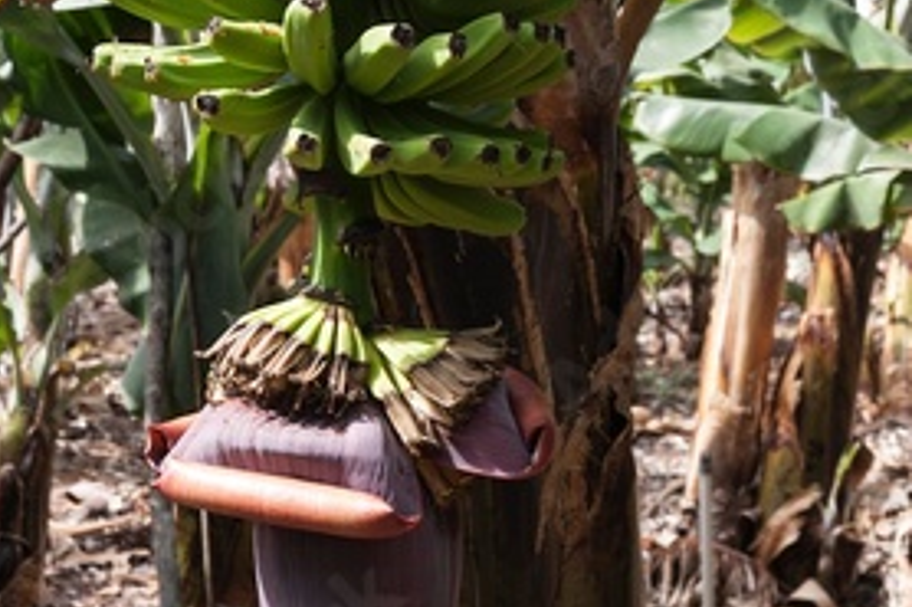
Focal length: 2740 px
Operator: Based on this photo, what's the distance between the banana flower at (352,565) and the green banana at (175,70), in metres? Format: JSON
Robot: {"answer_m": 0.33}
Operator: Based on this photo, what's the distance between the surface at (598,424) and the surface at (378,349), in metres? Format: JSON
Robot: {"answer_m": 0.42}
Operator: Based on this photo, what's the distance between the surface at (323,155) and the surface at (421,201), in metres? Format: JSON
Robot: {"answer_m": 0.07}
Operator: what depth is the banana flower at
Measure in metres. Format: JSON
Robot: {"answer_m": 1.59}
